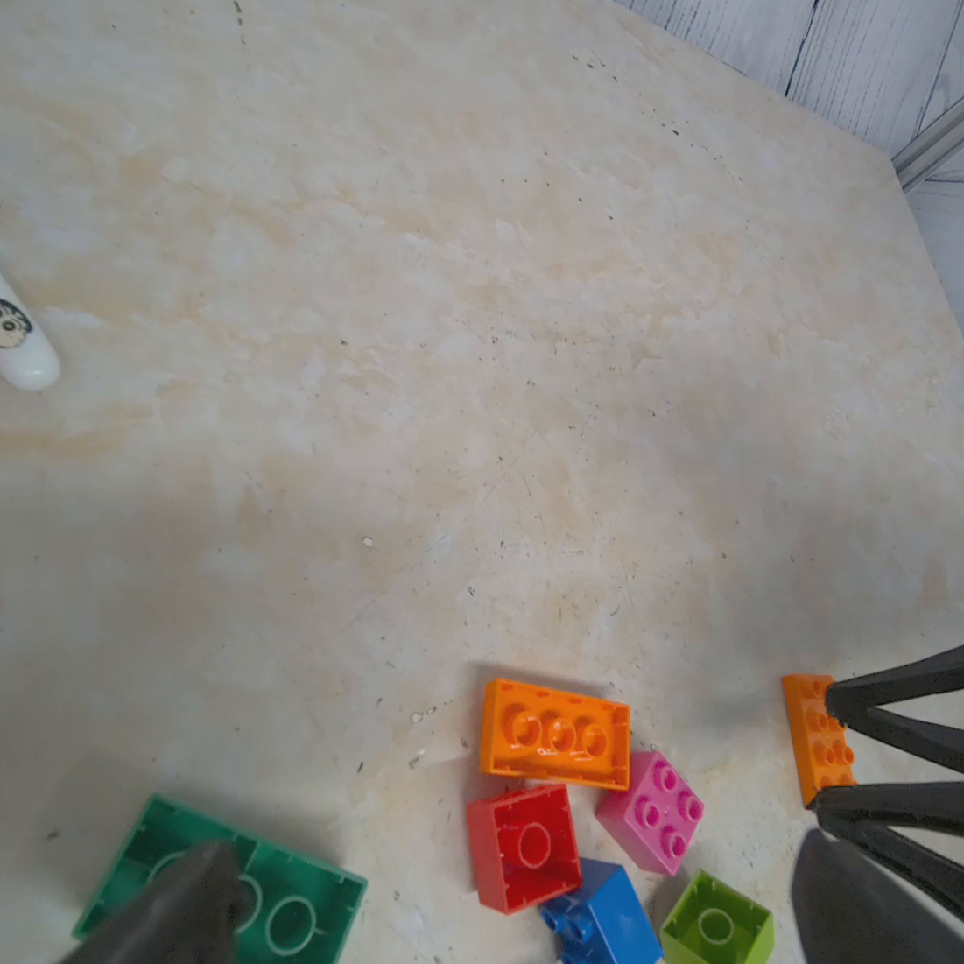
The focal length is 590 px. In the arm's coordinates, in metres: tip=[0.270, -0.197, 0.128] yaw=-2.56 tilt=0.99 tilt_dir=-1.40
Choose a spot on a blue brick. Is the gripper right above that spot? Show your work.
Blue brick: pixel (608, 942)
Where the gripper would land: (316, 828)
Error right in the image ≈ 0.090 m
Error up in the image ≈ -0.033 m
Image right, in the arm's axes = (cos(yaw), sin(yaw)) = (cos(-2.56), sin(-2.56)) = (-0.836, -0.549)
Image up, in the arm's axes = (-sin(yaw), cos(yaw)) = (0.549, -0.836)
Move = error right · image right + error up · image up = 0.090 · (-0.836, -0.549) + (-0.033) · (0.549, -0.836) = (-0.093, -0.022) m
Target = tip + move = (0.270, -0.197) + (-0.093, -0.022) = (0.177, -0.219) m
Distance to move = √((-0.093)² + (-0.022)²) = 0.096 m
Lined up (within 0.02 m)? 0.096 ≥ 0.02, so no
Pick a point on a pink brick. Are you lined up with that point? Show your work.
Pink brick: pixel (654, 814)
Where the gripper would land: (316, 828)
Error right in the image ≈ 0.125 m
Error up in the image ≈ 0.002 m
Image right, in the arm's axes = (cos(yaw), sin(yaw)) = (cos(-2.56), sin(-2.56)) = (-0.836, -0.549)
Image up, in the arm's axes = (-sin(yaw), cos(yaw)) = (0.549, -0.836)
Move = error right · image right + error up · image up = 0.125 · (-0.836, -0.549) + 0.002 · (0.549, -0.836) = (-0.103, -0.070) m
Target = tip + move = (0.270, -0.197) + (-0.103, -0.070) = (0.167, -0.267) m
Distance to move = √((-0.103)² + (-0.070)²) = 0.125 m
Lined up (within 0.02 m)? 0.125 ≥ 0.02, so no
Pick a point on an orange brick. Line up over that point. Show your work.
Orange brick: pixel (555, 734)
Where the gripper would land: (316, 828)
Error right in the image ≈ 0.086 m
Error up in the image ≈ 0.029 m
Image right, in the arm's axes = (cos(yaw), sin(yaw)) = (cos(-2.56), sin(-2.56)) = (-0.836, -0.549)
Image up, in the arm's axes = (-sin(yaw), cos(yaw)) = (0.549, -0.836)
Move = error right · image right + error up · image up = 0.086 · (-0.836, -0.549) + 0.029 · (0.549, -0.836) = (-0.056, -0.071) m
Target = tip + move = (0.270, -0.197) + (-0.056, -0.071) = (0.214, -0.268) m
Distance to move = √((-0.056)² + (-0.071)²) = 0.090 m
Already lined up (within 0.02 m)? 0.090 ≥ 0.02, so no
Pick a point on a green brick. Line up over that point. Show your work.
Green brick: pixel (719, 927)
Where the gripper would land: (316, 828)
Error right in the image ≈ 0.153 m
Error up in the image ≈ -0.036 m
Image right, in the arm's axes = (cos(yaw), sin(yaw)) = (cos(-2.56), sin(-2.56)) = (-0.836, -0.549)
Image up, in the arm's axes = (-sin(yaw), cos(yaw)) = (0.549, -0.836)
Move = error right · image right + error up · image up = 0.153 · (-0.836, -0.549) + (-0.036) · (0.549, -0.836) = (-0.148, -0.054) m
Target = tip + move = (0.270, -0.197) + (-0.148, -0.054) = (0.122, -0.251) m
Distance to move = √((-0.148)² + (-0.054)²) = 0.158 m
Already lined up (within 0.02 m)? 0.158 ≥ 0.02, so no
